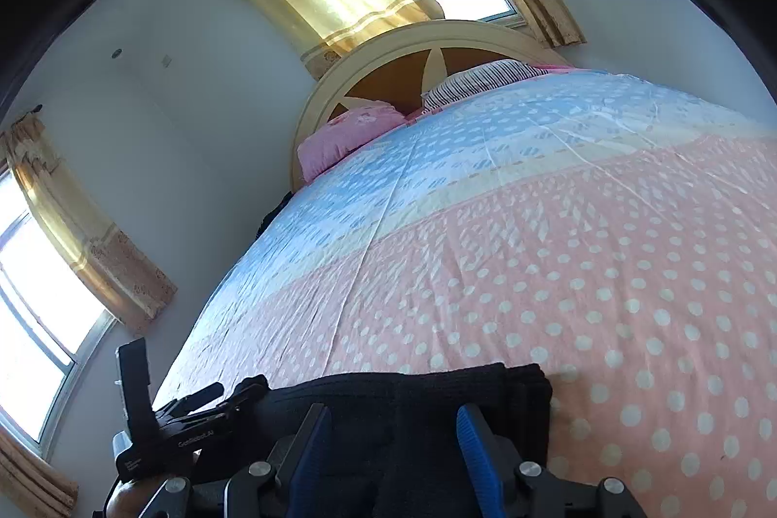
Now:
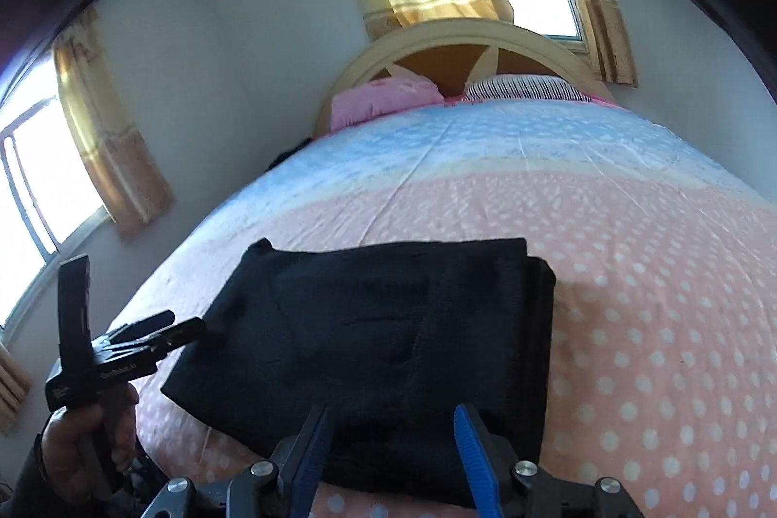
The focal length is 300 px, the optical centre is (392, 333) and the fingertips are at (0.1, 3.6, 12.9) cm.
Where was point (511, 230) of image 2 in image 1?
[493, 297]
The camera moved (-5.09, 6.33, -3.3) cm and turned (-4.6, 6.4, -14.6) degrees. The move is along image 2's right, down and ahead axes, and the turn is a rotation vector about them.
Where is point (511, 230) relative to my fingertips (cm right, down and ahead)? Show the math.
Match in image 1: (493, 297)
Lens distortion: too large to triangulate
Depth ≈ 23.5 cm
Right of the camera ≈ 10.4 cm
Down from the camera ≈ -9.0 cm
From the fingertips = (right, down, depth) − fingertips = (10.4, -9.0, 23.5) − (0.1, 3.6, 12.9) = (10.3, -12.6, 10.6) cm
If I closed now, would that point be between the fingertips? no
